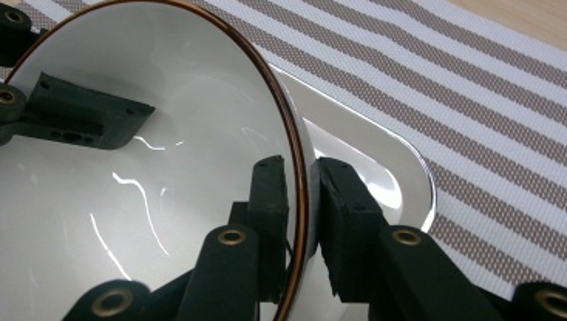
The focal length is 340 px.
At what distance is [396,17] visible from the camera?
21.1 cm

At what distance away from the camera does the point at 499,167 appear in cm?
17.1

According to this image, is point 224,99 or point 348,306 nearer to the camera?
point 224,99

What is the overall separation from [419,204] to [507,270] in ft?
0.162

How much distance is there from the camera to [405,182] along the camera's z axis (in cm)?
16.0

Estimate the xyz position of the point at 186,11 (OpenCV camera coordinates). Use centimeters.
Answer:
(-2.5, -3.8, 8.4)

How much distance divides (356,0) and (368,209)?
0.609 feet

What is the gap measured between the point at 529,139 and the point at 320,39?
12.5cm

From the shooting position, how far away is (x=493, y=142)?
0.578ft

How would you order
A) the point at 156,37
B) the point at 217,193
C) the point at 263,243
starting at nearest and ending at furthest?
the point at 263,243 → the point at 156,37 → the point at 217,193

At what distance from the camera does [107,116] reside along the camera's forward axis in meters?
0.102

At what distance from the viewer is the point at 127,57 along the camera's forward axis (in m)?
0.100

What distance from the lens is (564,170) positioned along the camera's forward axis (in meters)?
0.170

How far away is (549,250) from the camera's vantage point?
0.506ft

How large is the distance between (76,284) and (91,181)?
0.043m

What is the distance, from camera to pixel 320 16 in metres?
0.212

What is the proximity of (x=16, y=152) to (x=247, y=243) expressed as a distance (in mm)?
117

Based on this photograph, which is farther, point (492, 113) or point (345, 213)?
point (492, 113)

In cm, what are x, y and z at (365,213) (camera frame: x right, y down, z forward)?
(1.7, 1.1, 7.1)

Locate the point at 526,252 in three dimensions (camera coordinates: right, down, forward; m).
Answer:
(0.109, 0.041, 0.154)

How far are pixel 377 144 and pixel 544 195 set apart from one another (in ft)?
0.274

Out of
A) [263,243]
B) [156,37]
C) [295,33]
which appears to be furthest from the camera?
[295,33]

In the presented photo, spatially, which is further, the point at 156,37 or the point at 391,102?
the point at 391,102
